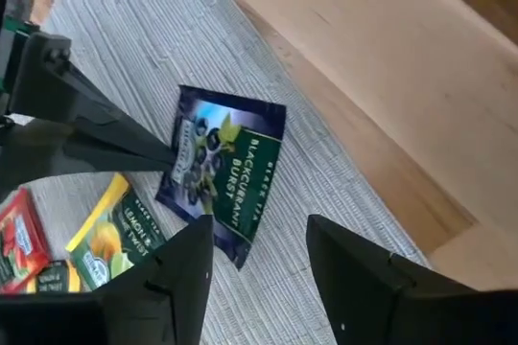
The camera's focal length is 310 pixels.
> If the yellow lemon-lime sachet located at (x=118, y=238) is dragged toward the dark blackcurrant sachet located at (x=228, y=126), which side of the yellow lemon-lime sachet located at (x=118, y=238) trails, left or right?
left
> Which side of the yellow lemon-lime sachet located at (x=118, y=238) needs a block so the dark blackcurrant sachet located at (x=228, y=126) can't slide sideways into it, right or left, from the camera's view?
right
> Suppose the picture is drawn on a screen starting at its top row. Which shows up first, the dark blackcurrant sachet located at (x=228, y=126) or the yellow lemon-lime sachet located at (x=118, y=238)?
the dark blackcurrant sachet
